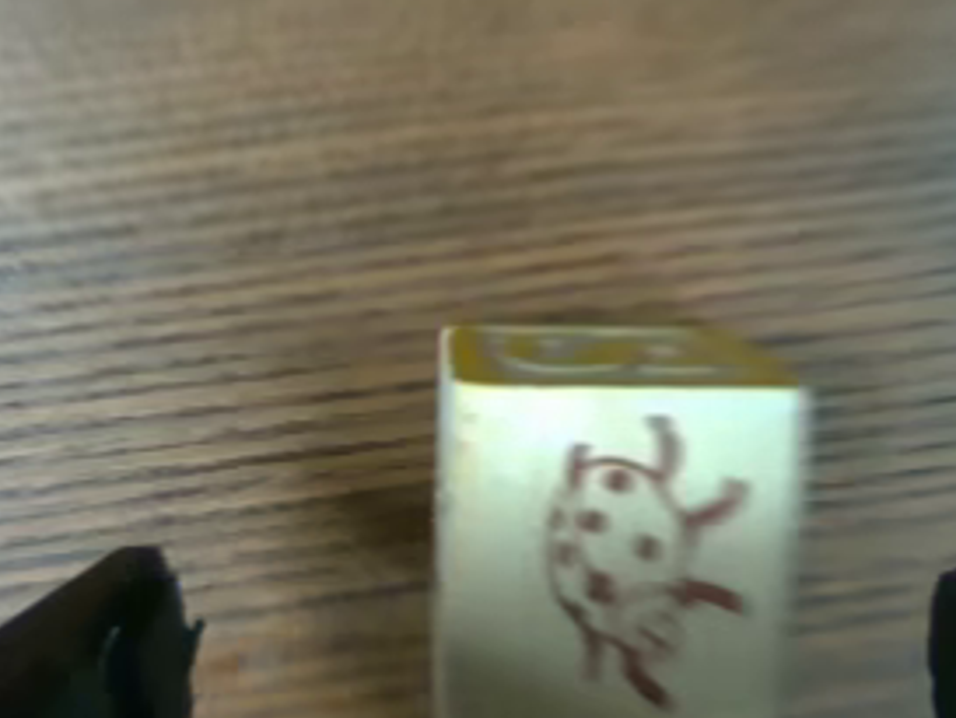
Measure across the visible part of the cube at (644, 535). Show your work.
True size ≈ 2.9 cm
Opposite edges: (439, 535), (796, 535)
Size in the image = 796 − 439 = 357 px
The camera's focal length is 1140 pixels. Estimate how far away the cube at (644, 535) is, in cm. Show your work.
Distance from the camera = focal length × true size ÷ size in the image = 1140 × 2.9 ÷ 357 = 9.3 cm
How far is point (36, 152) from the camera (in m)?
0.112
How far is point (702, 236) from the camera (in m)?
0.123
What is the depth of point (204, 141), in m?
0.115
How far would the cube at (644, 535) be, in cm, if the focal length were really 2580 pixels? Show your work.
Distance from the camera = focal length × true size ÷ size in the image = 2580 × 2.9 ÷ 357 = 21.0 cm
